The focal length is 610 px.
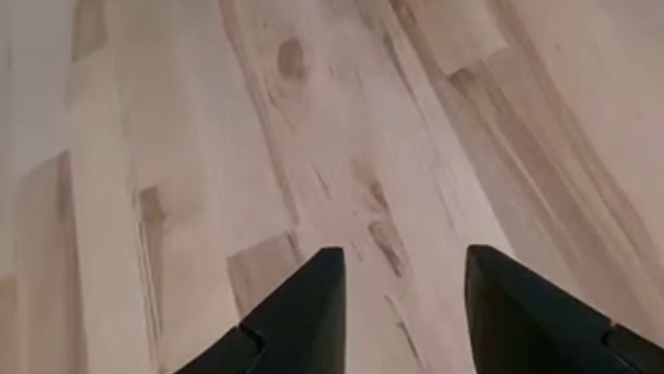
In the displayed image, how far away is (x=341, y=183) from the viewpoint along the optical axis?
0.31 meters

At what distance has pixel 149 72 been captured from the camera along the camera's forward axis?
1.299 feet

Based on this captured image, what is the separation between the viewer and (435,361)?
26.2 centimetres

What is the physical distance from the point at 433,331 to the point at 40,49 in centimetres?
35.4

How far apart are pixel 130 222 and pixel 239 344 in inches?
11.81

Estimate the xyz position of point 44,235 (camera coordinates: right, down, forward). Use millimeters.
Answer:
(-173, 29, 373)

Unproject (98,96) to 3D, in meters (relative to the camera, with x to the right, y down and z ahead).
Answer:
(-0.153, -0.060, 0.404)

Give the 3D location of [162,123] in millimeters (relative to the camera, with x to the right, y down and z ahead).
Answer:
(-103, -39, 374)

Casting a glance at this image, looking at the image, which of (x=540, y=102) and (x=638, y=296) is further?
(x=540, y=102)

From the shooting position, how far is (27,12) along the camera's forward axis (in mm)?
472

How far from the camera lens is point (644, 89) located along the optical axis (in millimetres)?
273

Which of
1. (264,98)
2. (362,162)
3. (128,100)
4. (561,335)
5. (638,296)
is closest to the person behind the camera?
(561,335)

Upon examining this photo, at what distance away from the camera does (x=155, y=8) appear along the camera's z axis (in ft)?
1.38

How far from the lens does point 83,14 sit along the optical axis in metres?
0.45

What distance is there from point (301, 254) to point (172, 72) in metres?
0.16

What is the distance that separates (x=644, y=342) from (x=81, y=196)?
1.176ft

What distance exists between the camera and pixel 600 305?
0.808 feet

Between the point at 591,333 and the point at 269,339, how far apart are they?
0.124ft

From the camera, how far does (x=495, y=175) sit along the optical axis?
283 mm

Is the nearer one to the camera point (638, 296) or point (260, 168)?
point (638, 296)

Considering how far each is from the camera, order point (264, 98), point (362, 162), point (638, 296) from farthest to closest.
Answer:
point (264, 98) → point (362, 162) → point (638, 296)

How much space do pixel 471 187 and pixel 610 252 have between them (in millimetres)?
67
